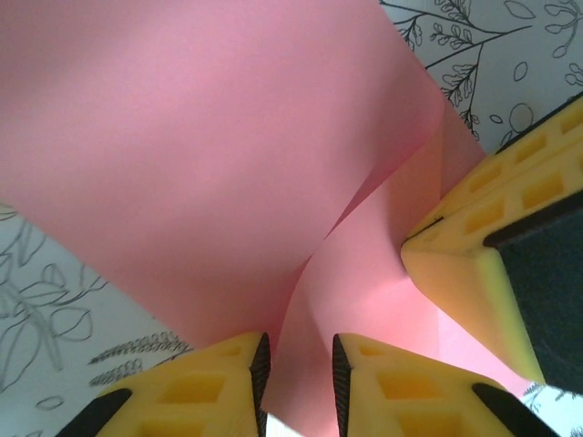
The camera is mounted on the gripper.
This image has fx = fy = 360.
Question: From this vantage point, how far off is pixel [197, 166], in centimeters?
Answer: ~8.7cm

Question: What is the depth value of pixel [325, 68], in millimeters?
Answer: ~92mm

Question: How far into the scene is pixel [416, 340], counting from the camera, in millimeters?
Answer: ~111mm

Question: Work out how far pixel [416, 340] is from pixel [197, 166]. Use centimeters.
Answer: ~8.4cm

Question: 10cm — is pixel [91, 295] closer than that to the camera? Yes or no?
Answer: yes

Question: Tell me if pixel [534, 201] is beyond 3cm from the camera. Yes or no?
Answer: yes

